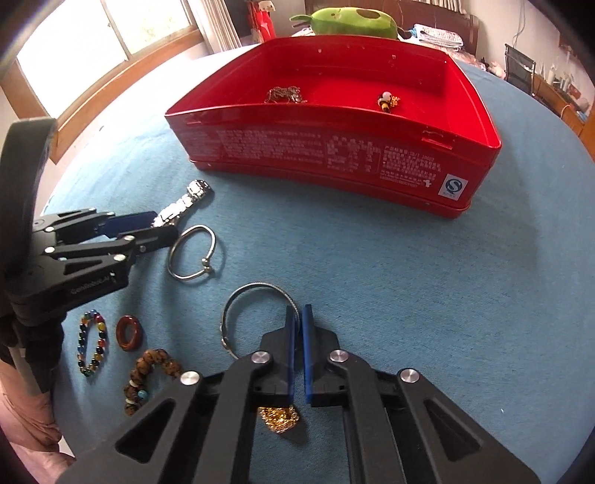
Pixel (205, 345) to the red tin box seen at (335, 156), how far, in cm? The distance is about 14.5 cm.
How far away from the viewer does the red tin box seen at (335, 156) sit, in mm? It's about 133 mm away.
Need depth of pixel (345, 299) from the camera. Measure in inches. 5.0 in.
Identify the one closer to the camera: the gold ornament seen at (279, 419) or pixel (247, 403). Looks like pixel (247, 403).
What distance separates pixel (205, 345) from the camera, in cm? It's about 12.8 cm away.
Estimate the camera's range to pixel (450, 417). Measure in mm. 43 mm.
